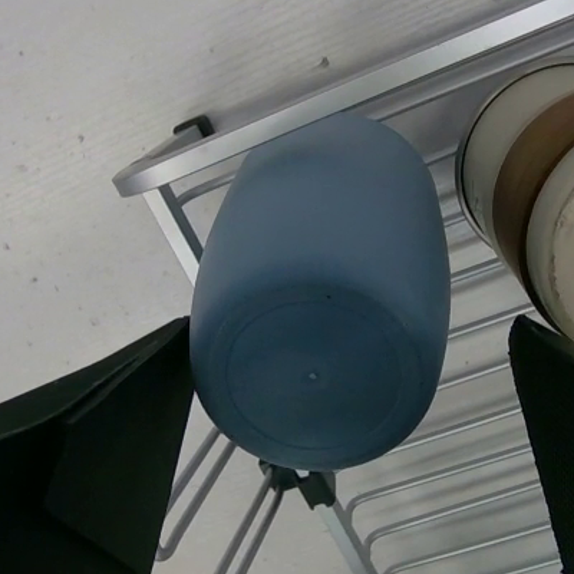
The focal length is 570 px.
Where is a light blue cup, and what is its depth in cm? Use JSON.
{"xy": [320, 309], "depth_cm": 11.3}
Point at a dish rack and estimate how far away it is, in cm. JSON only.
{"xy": [451, 505], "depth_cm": 32.8}
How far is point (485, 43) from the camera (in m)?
0.145
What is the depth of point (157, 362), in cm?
12.0
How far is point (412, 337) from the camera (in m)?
0.116
